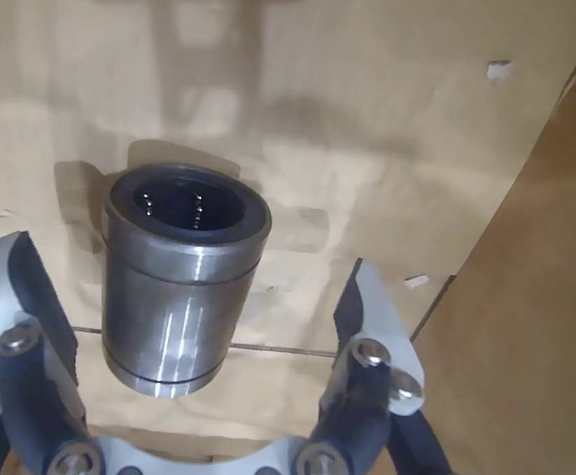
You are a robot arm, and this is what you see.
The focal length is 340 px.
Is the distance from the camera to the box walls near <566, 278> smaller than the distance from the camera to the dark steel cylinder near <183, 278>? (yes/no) No
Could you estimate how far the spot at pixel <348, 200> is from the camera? The camera is 14.1 centimetres from the spot at pixel <348, 200>.
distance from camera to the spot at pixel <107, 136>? Depth: 10.9 centimetres.
